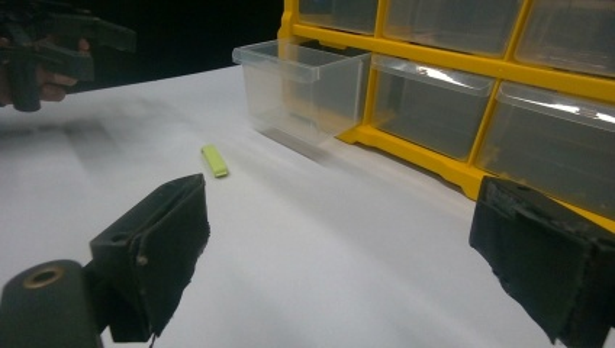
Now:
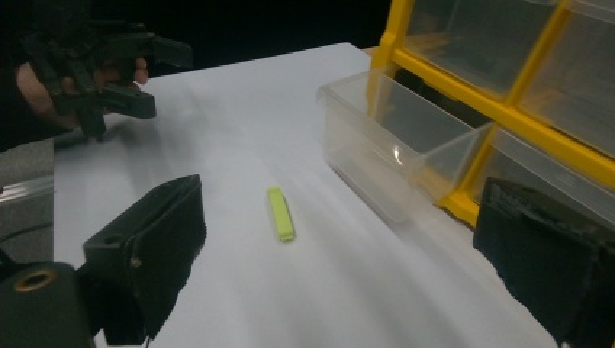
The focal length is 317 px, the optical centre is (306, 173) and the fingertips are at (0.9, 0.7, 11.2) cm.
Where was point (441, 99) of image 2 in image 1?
[334, 50]
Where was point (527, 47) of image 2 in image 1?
out of view
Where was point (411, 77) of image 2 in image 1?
[310, 43]
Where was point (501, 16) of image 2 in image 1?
out of view
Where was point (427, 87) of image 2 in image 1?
[323, 47]
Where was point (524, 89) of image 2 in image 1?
[383, 22]
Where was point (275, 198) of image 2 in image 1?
[208, 150]
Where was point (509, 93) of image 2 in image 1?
[375, 28]
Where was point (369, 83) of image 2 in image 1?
[279, 50]
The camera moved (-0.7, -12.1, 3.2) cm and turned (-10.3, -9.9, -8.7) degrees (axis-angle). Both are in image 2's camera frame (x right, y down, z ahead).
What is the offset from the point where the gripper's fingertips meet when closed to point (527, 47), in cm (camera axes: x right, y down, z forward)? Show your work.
In image 1: out of view, so can't triangulate
Estimated depth ≈ 21.1 cm
Right of the camera ≈ 14.9 cm
Down from the camera ≈ -8.5 cm
From the fingertips = (right, down, depth) - fingertips = (14.9, -8.5, 21.1) - (0.9, 0.7, 11.2) = (14.0, -9.2, 9.9) cm
Between the fingers? no
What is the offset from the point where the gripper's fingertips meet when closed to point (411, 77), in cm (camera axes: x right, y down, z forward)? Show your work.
In image 1: (310, 43)
Lens distortion: small
With the camera's turn undone = (310, 43) rotated by (10.3, 9.9, 8.7) degrees = (396, -27)
Parallax in y = -27 - 77 = -104 px
Pixels from centre = -27 - 173 = -200 px
Depth = (focal length * move down - pixels from centre * move ahead) / parallax = (317 * (-12.1) - (-200) * 3.2) / (-104) = (-3835.7 - (-640)) / (-104) = -3195.7 / (-104) = 30.7 cm
Right of the camera = (x - centre x) * depth / focal length = (411 - 306) * 30.7 / 317 = 10.2 cm
Down from the camera = (y - centre y) * depth / focal length = (77 - 173) * 30.7 / 317 = -9.3 cm
From the fingertips = (right, down, depth) - fingertips = (10.2, -9.3, 30.7) - (0.9, 0.7, 11.2) = (9.3, -10.0, 19.5) cm
Between the fingers? no
